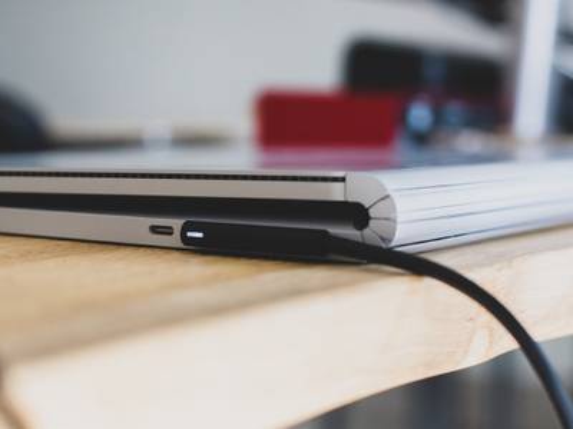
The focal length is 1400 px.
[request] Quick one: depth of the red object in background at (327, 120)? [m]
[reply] The red object in background at (327, 120) sits about 1.226 m away.
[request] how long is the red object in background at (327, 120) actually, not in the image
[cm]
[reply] Somewhere around 12.5 cm.
